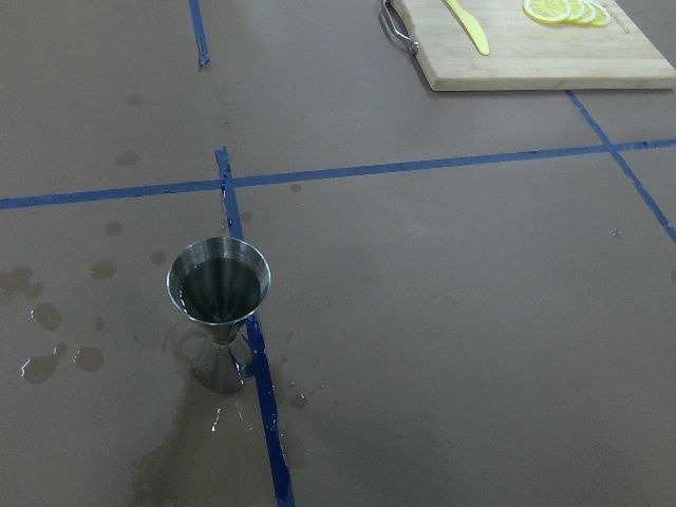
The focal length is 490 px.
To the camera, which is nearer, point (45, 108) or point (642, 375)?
point (642, 375)

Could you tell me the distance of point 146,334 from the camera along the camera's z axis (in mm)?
332

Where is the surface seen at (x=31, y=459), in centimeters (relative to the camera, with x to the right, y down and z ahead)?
(-17.7, 11.7, 28.1)

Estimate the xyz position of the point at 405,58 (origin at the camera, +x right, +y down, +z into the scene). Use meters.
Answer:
(0.074, -0.221, 0.549)

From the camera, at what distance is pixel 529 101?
21.33 inches

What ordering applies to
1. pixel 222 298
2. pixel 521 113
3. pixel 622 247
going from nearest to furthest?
1. pixel 222 298
2. pixel 622 247
3. pixel 521 113

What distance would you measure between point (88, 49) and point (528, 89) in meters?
0.462

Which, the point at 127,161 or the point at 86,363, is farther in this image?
the point at 127,161

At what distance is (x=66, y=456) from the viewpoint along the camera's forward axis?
0.934ft

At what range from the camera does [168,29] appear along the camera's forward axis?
0.512 meters

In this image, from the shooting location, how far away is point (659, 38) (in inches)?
26.40

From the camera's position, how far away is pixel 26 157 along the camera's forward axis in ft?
1.298

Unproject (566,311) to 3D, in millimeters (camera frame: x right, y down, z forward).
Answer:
(184, 44, 396)

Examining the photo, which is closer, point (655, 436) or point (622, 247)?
point (655, 436)

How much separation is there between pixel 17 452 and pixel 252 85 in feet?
1.191

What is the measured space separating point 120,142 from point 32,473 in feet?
0.865

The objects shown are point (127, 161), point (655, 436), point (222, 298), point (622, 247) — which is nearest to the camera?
point (222, 298)

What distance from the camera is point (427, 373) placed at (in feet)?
1.143

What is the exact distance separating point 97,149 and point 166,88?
0.095m

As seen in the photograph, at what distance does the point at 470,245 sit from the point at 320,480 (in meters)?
0.224

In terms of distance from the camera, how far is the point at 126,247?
0.366 meters

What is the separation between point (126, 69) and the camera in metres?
0.469

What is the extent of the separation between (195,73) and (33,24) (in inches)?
6.70
